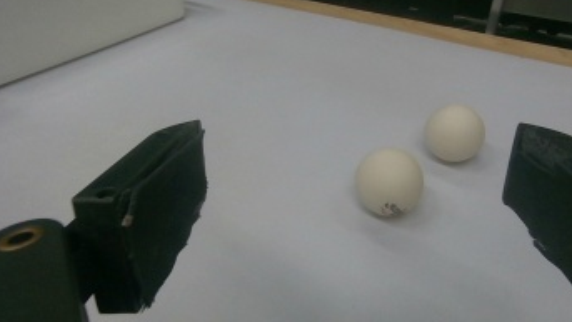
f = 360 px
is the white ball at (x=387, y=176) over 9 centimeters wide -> No
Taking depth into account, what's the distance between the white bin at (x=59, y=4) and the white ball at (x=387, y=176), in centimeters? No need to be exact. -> Roughly 38 centimeters
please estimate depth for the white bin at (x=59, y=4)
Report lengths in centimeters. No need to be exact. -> Roughly 37 centimeters
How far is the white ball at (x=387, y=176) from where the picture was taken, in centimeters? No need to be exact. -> Roughly 20 centimeters
